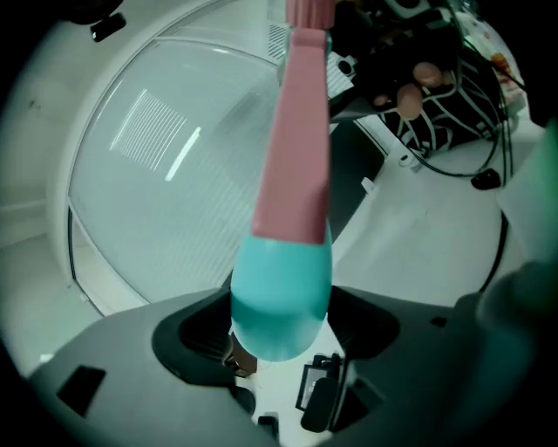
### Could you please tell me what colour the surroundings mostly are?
Mostly white and pale grey

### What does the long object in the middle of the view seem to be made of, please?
It seems to be made of smooth plastic or a similar material.

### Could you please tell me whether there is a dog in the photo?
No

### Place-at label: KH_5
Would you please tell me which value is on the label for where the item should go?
The label gives the value KH_5.

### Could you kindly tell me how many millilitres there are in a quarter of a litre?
250 millilitres

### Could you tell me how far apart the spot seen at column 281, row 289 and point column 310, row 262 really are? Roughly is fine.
2cm

